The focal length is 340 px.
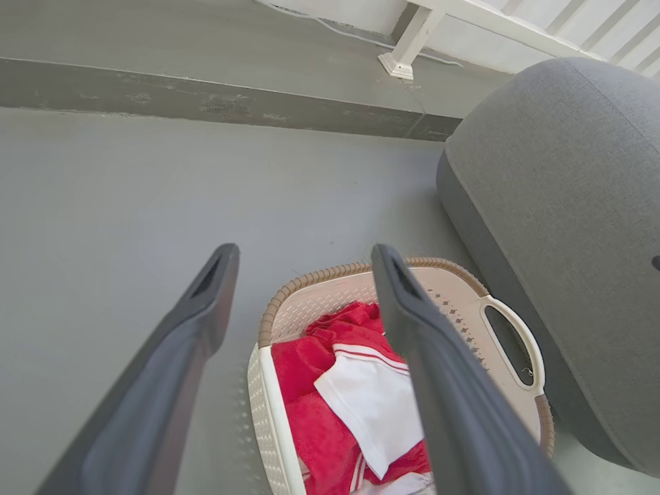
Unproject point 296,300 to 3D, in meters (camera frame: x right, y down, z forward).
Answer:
(-0.032, 0.050, 0.318)

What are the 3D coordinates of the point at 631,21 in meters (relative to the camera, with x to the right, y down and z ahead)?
(0.825, -0.616, 0.926)

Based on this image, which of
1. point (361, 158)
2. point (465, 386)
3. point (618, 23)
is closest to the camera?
point (465, 386)

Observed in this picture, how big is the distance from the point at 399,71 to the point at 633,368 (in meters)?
0.680

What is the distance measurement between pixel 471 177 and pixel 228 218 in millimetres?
397

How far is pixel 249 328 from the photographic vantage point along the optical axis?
408 mm

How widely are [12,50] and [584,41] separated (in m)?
1.282

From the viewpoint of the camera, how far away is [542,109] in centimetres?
48.4

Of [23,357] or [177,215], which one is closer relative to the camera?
[23,357]

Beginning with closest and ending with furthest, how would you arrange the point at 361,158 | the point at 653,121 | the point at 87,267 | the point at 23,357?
1. the point at 23,357
2. the point at 87,267
3. the point at 653,121
4. the point at 361,158

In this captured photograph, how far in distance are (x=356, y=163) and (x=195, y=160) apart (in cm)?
31.0

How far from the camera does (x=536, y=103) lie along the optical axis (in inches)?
19.37

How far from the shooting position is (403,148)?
2.513ft

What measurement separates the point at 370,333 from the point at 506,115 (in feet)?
1.307

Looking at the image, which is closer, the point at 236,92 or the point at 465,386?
the point at 465,386

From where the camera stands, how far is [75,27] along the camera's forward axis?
16.65 inches

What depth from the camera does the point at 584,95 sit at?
17.93 inches

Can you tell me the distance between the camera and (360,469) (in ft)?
1.061

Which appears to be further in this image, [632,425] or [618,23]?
[618,23]

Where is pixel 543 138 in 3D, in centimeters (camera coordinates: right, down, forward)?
(29.2, -15.0, 48.1)

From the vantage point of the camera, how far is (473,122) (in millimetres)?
575

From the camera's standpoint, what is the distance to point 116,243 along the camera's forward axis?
1.255ft

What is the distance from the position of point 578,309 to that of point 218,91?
1.948 feet
